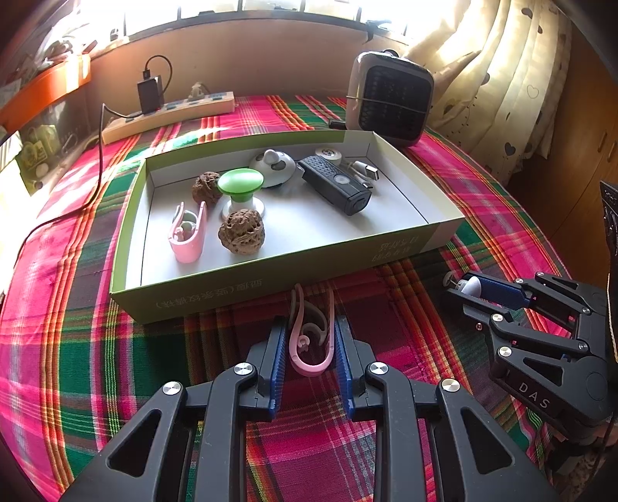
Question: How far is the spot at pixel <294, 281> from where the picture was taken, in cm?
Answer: About 13.4 centimetres

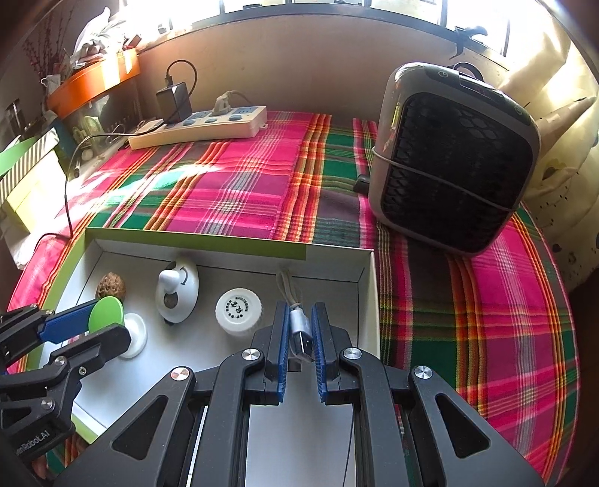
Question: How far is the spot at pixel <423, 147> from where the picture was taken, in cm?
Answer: About 11.4 centimetres

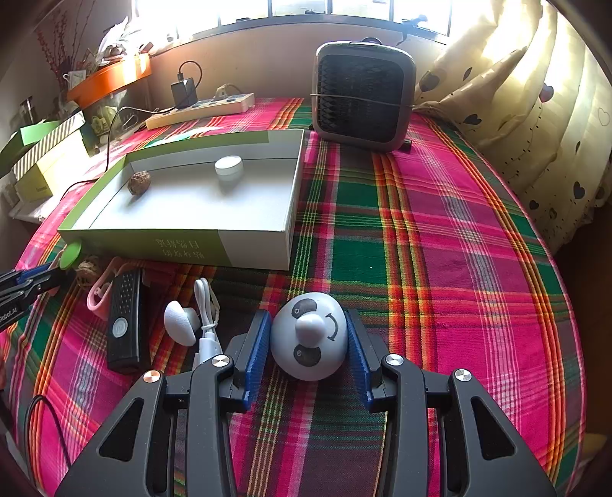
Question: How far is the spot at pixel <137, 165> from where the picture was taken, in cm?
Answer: About 24.0 centimetres

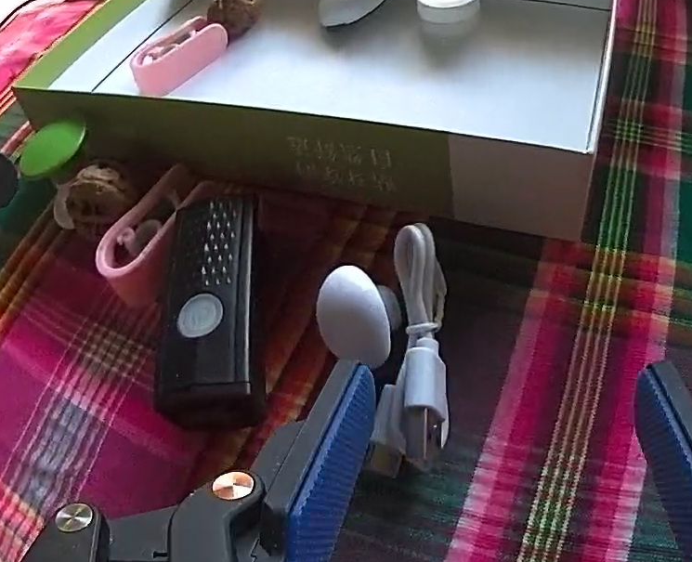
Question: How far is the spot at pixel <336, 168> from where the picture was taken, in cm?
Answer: About 17.3 centimetres

